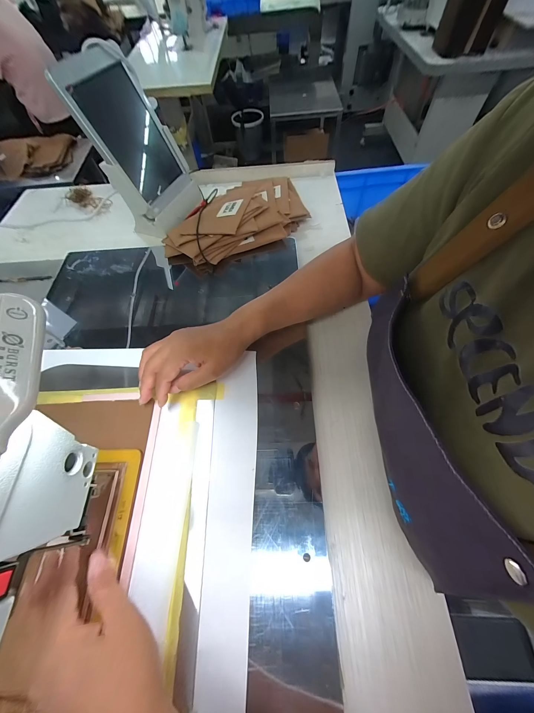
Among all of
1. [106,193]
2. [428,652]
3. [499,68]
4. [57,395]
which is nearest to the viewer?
[428,652]

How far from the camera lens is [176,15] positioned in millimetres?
1315

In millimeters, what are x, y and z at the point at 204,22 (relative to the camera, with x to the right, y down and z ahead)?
(-398, -2111, 1562)

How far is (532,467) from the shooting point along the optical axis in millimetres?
150

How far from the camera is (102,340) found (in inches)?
19.95

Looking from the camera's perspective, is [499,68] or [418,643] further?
[499,68]

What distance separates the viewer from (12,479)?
157 millimetres

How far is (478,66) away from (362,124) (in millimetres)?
1021

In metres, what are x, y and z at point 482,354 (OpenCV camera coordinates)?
(0.160, -0.002, 0.183)

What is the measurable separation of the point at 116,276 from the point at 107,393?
240mm

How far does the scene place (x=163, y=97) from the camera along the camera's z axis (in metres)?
1.230

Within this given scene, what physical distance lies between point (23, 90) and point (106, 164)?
2.068m

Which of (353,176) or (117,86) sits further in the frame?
(353,176)

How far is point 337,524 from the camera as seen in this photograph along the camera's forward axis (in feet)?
0.891

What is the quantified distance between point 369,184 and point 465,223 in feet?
2.074

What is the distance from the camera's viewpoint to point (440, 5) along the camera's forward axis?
4.384 ft

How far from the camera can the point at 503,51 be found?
3.931 feet

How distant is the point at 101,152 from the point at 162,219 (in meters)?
0.126

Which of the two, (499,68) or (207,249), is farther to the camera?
(499,68)

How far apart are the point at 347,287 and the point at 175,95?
157.7 cm

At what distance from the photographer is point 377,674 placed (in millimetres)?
219

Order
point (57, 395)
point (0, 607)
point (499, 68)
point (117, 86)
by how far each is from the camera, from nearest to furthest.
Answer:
1. point (0, 607)
2. point (57, 395)
3. point (117, 86)
4. point (499, 68)

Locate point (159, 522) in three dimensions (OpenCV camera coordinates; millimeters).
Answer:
(-129, 200, 297)
